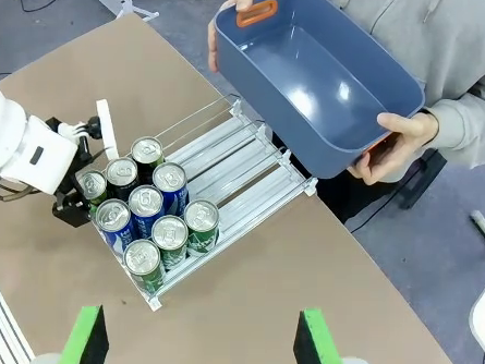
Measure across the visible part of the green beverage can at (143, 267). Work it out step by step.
Physical size ~ 4.6 cm
Edges: (131, 274), (160, 259)
Size in the image = sqrt((160 - 131)**2 + (274 - 259)**2) = 33 px
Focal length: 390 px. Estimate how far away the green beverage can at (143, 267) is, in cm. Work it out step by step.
Distance from the camera = focal length * physical size / size in the image = 390 * 4.6 / 33 = 54.4 cm
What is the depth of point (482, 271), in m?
1.592
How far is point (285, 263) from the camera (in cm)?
68.2
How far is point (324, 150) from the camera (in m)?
0.459
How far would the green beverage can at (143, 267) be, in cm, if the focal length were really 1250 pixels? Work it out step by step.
Distance from the camera = focal length * physical size / size in the image = 1250 * 4.6 / 33 = 174.2 cm
